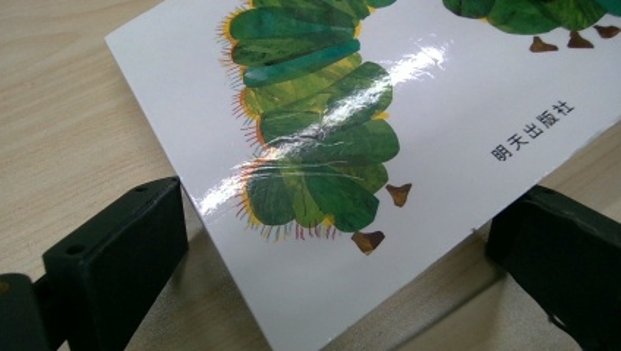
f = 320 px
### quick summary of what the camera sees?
A white book cover with a green caterpillar illustration and Chinese text lies on a light wood-grain surface, with black gripper fingers at either side.

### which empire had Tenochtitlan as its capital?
Tenochtitlan was the capital of the Aztec Empire.

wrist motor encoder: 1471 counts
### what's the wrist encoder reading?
1471 counts

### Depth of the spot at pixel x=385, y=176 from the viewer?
7.9 cm

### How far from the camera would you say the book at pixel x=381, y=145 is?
8.2 cm

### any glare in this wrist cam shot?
Yes, a bright streak of glare

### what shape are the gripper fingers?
They're blocky and roughly rectangular.

